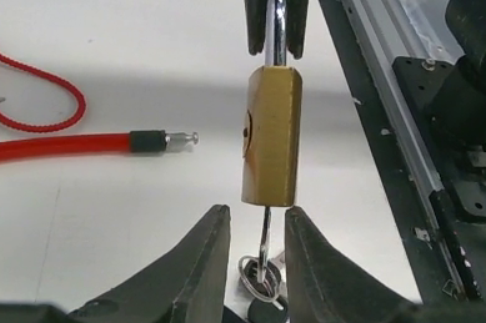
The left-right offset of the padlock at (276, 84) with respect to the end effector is 0.7 cm to the right.
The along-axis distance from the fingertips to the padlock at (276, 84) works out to 1.9 cm.
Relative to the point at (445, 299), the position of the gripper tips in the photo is higher.
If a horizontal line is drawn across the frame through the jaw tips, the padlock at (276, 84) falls above it.
